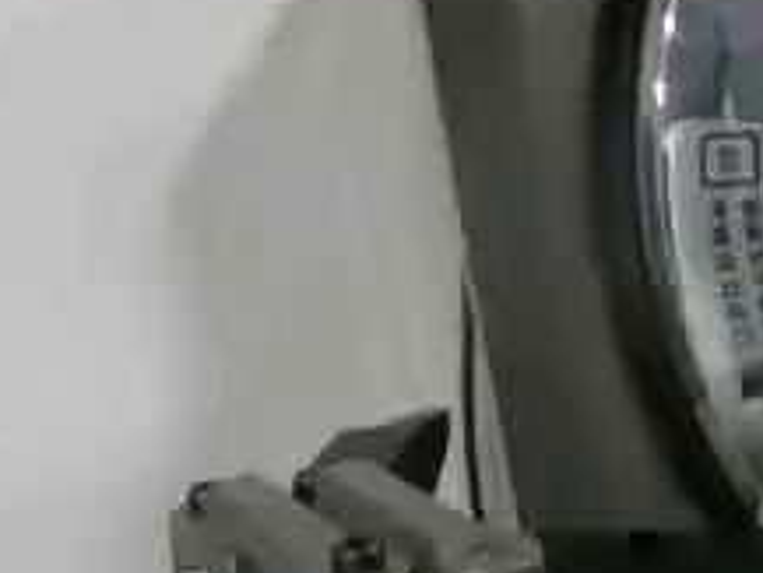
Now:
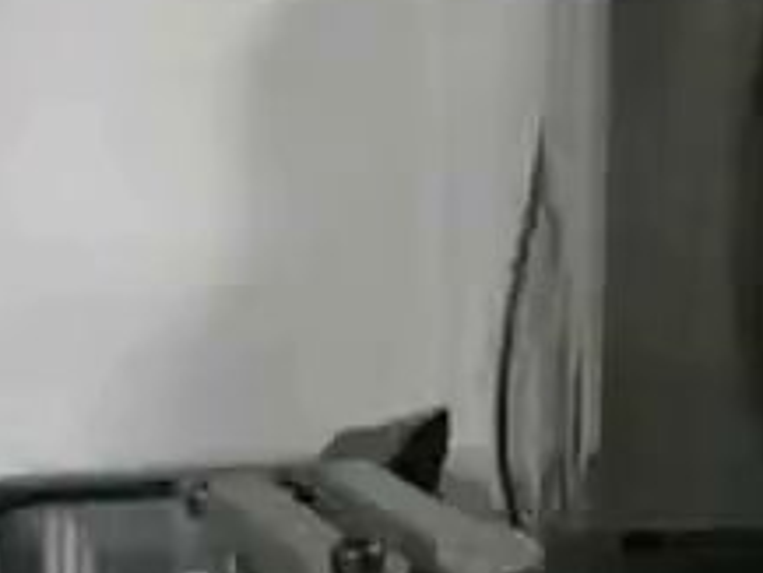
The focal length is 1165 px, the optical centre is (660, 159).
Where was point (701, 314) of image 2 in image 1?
[586, 360]
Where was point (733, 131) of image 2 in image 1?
[578, 185]
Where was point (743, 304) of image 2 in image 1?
[624, 342]
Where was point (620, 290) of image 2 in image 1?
[507, 354]
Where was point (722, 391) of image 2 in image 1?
[622, 428]
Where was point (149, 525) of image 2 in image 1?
out of view
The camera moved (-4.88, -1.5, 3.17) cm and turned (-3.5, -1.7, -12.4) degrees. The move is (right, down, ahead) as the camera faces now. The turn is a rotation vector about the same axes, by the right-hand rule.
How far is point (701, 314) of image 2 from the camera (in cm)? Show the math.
Match in image 1: (586, 360)
Lens distortion: small
Corrected for the turn = (586, 360) rotated by (3.5, 1.7, 12.4) degrees = (587, 271)
Parallax in x = 587 - 701 = -114 px
Pixels from centre = 587 - 660 = -73 px
Depth = (focal length · move right - pixels from centre · move ahead) / parallax = (1165 · (-4.88) - (-73) · 3.17) / (-114) = (-5685.2 - (-231.41)) / (-114) = -5453.79 / (-114) = 47.8 cm
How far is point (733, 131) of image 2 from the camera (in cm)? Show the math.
Match in image 1: (578, 185)
Lens distortion: small
Corrected for the turn = (578, 185) rotated by (3.5, 1.7, 12.4) degrees = (616, 100)
Parallax in x = 616 - 733 = -117 px
Pixels from centre = 616 - 660 = -44 px
Depth = (focal length · move right - pixels from centre · move ahead) / parallax = (1165 · (-4.88) - (-44) · 3.17) / (-117) = (-5685.2 - (-139.48)) / (-117) = -5545.72 / (-117) = 47.4 cm
